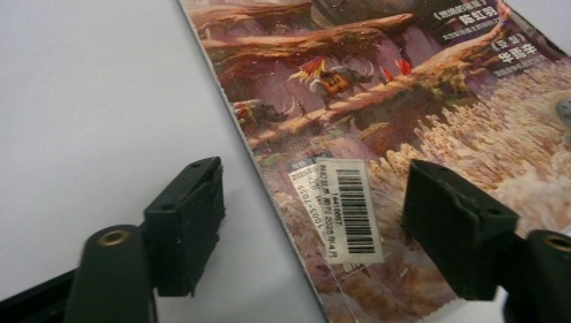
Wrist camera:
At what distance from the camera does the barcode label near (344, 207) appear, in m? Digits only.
0.111
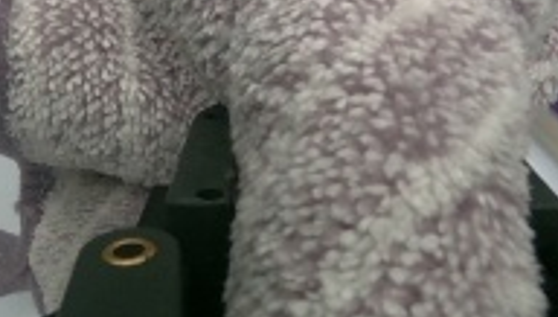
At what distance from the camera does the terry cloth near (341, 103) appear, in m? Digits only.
0.069
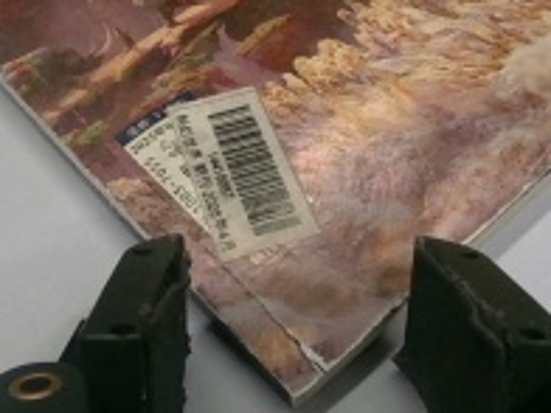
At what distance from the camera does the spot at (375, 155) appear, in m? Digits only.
0.116
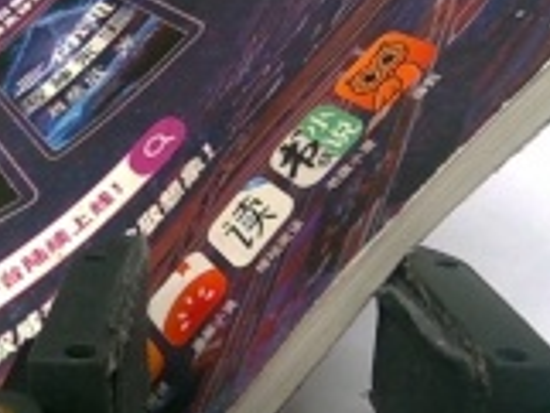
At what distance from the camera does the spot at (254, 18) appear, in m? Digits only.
0.172
